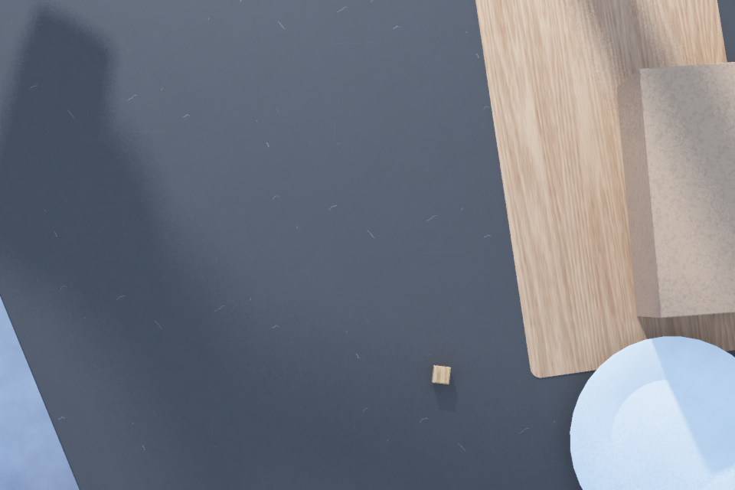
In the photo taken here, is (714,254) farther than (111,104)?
No

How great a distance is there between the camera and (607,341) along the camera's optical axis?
108.9 centimetres

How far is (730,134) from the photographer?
1007 millimetres

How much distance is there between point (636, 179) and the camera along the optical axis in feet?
3.445

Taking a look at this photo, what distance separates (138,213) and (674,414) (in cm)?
62.1

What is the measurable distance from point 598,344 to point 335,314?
287 millimetres

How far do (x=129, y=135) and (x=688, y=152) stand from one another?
591 mm

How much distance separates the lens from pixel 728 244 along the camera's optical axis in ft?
3.286

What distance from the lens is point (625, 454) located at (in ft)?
3.540

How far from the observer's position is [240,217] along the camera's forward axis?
3.596 feet

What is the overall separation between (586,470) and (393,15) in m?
0.536

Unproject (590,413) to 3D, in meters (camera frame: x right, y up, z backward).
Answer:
(0.239, -0.180, -1.073)

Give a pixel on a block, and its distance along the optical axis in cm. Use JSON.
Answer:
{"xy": [441, 374], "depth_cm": 107.1}

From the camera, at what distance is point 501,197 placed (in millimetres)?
1098

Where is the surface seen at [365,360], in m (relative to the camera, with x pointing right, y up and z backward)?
(-0.002, -0.126, -1.089)

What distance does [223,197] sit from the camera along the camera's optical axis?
3.599ft

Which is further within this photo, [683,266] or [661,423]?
[661,423]
